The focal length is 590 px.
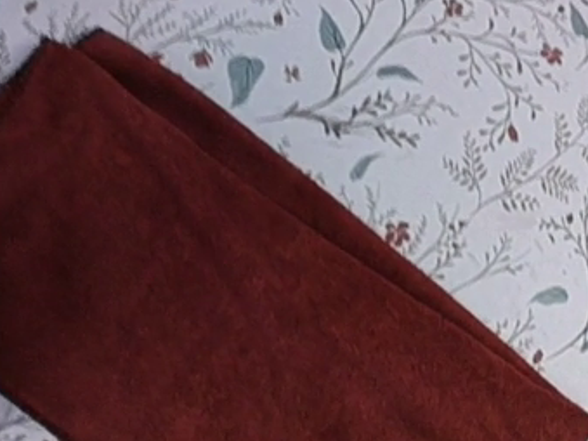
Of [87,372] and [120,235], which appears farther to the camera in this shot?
[120,235]

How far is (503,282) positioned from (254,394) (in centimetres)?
14.3

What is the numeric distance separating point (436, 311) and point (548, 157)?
132 millimetres

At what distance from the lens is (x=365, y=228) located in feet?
0.928

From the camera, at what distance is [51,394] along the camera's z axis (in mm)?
229

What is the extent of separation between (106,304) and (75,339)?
0.067ft

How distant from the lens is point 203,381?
0.244 meters

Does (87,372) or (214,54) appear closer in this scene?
(87,372)

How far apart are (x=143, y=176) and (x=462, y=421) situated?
0.185 metres

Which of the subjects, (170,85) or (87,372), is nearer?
(87,372)

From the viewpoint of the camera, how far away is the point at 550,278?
302mm

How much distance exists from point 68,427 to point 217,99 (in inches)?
6.83

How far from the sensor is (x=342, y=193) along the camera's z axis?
29.4 cm

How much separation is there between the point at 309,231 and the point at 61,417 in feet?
0.453

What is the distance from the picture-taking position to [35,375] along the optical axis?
0.230 meters

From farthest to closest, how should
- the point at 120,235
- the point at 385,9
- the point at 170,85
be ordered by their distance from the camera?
the point at 385,9, the point at 170,85, the point at 120,235

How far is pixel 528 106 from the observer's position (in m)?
0.338

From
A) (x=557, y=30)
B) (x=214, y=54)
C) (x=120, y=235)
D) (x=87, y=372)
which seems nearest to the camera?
(x=87, y=372)

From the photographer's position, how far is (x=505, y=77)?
0.342 meters

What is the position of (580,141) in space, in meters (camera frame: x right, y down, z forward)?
(0.179, -0.049, 0.338)

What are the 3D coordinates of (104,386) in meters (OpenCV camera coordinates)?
(-0.080, 0.069, 0.235)

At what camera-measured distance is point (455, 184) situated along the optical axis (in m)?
0.309

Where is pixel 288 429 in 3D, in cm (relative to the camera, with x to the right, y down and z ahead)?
(-0.3, 8.9, 24.3)
